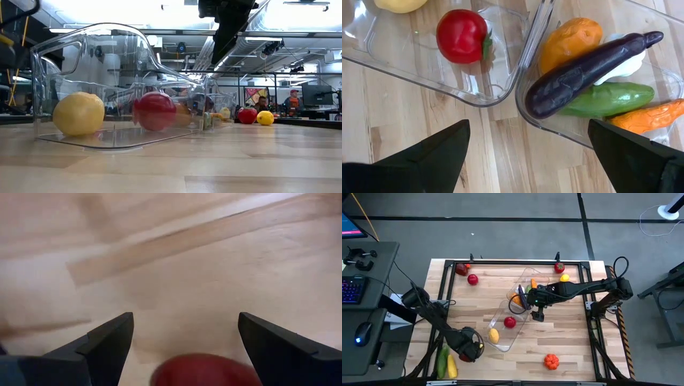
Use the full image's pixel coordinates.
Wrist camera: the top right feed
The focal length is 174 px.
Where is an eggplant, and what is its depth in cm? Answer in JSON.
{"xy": [587, 70], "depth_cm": 18.8}
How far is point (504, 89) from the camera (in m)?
0.267
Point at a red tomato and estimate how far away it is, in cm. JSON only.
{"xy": [462, 34], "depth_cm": 21.2}
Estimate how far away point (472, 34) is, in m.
0.214
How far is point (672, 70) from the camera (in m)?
0.274
